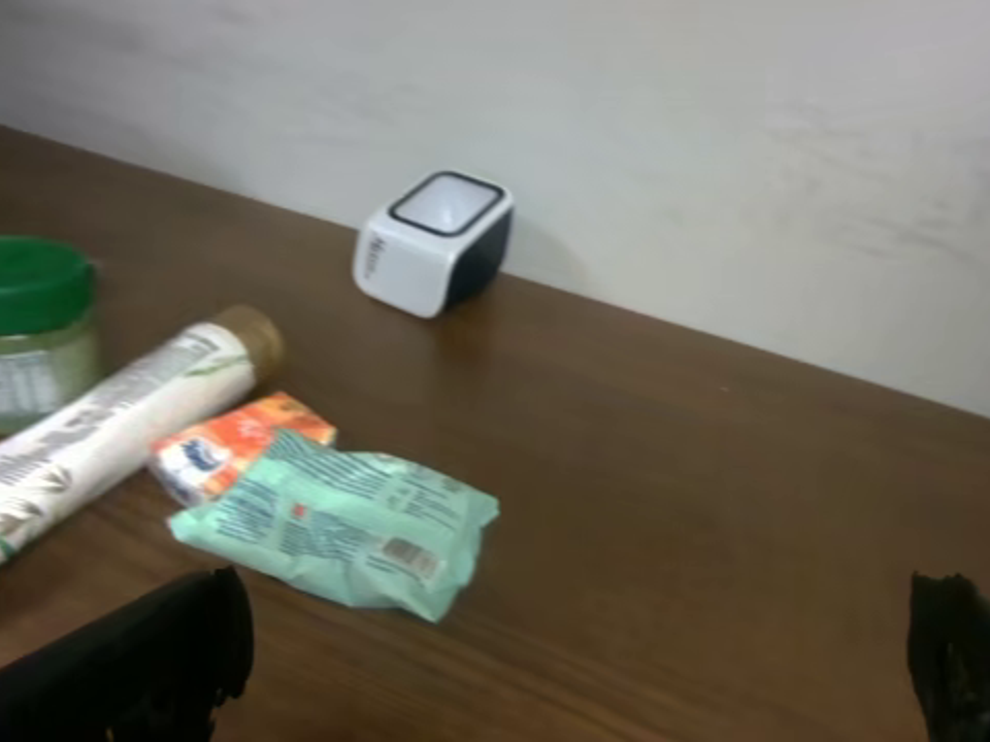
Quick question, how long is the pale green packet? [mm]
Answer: Approx. 109 millimetres
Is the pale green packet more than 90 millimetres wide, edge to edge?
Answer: No
